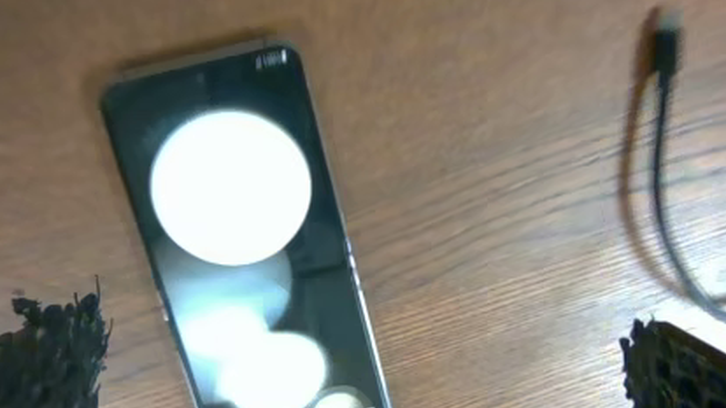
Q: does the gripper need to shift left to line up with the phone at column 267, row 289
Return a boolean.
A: True
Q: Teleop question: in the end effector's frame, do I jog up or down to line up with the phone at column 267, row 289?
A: Down.
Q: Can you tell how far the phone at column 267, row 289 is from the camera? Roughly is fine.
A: 21 cm.
